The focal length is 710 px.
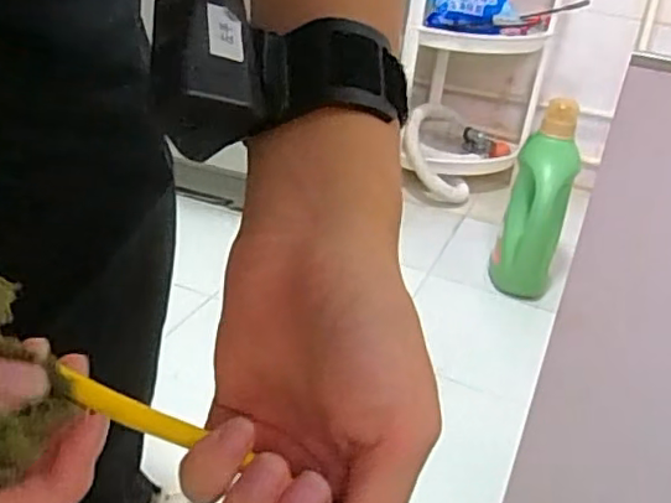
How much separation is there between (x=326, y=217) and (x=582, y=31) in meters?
1.808

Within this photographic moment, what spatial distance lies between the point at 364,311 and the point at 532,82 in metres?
1.685

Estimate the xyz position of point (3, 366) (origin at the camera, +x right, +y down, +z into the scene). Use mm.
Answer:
(-107, 37, 229)

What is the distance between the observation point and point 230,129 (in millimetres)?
242

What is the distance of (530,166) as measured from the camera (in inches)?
51.83

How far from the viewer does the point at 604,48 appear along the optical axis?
1.791m

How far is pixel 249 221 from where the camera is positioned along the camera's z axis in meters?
0.257

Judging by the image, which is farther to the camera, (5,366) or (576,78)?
(576,78)

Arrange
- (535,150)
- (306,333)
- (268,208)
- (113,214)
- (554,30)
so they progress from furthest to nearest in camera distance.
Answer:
(554,30), (535,150), (113,214), (268,208), (306,333)

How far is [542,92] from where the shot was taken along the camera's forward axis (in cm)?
176.0

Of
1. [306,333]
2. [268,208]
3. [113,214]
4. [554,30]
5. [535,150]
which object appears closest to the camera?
[306,333]

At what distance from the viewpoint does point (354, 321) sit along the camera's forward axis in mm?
220

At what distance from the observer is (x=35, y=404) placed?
23.0cm

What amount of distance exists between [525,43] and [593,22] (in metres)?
0.207

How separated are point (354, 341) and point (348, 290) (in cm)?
1.6

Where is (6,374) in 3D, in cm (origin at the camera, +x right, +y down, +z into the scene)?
(-10.6, 4.0, 22.9)

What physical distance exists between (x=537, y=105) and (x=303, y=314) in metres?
1.660

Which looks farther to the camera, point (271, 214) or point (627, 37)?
point (627, 37)

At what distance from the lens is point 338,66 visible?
256 mm

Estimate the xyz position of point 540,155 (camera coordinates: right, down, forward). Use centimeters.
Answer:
(37.9, -17.7, 131.3)

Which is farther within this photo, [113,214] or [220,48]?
[113,214]

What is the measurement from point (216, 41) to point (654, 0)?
1.731 metres

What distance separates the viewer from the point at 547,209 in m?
1.317
